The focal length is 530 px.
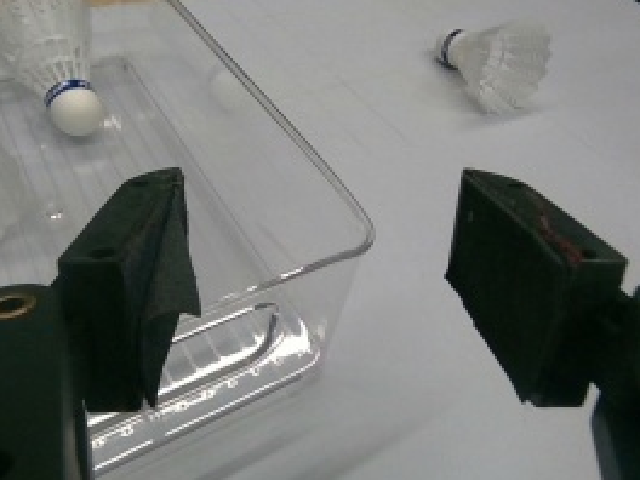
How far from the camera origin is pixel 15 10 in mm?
258

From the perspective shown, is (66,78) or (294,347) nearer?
(294,347)

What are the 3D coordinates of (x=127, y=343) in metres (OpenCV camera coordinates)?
(-0.030, 0.016, 0.079)

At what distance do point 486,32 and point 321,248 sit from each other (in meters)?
0.245

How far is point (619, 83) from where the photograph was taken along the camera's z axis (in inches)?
17.35

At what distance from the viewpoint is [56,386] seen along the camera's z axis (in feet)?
0.194

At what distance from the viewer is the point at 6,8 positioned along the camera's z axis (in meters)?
0.258

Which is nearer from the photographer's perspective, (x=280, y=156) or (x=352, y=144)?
(x=280, y=156)

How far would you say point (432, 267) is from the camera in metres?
0.265

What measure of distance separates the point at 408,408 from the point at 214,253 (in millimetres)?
110

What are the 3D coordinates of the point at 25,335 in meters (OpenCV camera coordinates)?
(-0.038, 0.012, 0.066)

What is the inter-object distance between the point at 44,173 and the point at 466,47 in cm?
28.8

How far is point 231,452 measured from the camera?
0.610 ft

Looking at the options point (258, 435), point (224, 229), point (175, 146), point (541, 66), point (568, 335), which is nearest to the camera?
point (568, 335)

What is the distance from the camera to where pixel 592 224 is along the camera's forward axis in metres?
0.312

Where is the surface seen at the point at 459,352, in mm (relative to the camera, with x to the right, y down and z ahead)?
(61, 50, 234)

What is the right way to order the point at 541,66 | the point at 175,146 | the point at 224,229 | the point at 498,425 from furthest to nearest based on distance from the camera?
1. the point at 541,66
2. the point at 175,146
3. the point at 224,229
4. the point at 498,425

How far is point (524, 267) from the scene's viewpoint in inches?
3.50

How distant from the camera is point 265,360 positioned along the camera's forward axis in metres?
0.210

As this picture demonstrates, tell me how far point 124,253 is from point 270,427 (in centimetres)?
13.6

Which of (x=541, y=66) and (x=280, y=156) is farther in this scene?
(x=541, y=66)

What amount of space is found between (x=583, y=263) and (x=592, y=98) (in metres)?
0.396

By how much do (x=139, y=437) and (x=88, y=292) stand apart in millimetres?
126
